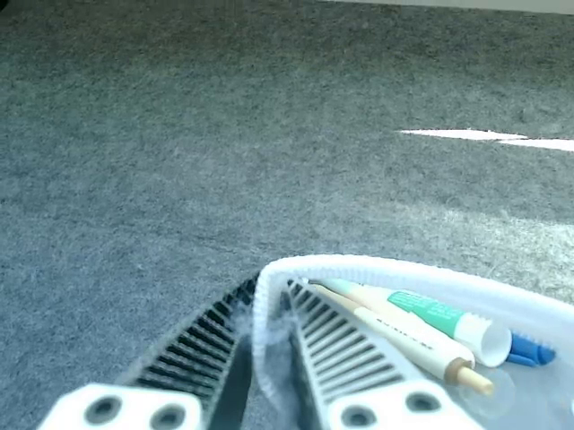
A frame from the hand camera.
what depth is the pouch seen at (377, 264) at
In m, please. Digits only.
0.099

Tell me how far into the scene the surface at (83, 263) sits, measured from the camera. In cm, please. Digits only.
31.7

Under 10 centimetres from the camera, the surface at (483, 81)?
nope

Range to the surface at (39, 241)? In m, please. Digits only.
0.329

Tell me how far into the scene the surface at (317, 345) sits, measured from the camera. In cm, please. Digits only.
9.7

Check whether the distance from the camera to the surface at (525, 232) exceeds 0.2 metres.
yep

